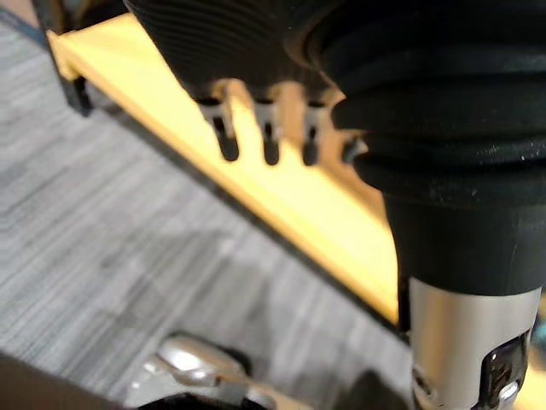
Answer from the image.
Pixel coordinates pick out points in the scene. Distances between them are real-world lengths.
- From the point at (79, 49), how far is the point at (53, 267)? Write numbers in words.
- Thirty-eight centimetres
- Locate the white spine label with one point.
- Not in this picture
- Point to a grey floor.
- (101, 213)
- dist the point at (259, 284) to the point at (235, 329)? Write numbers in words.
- Ten centimetres
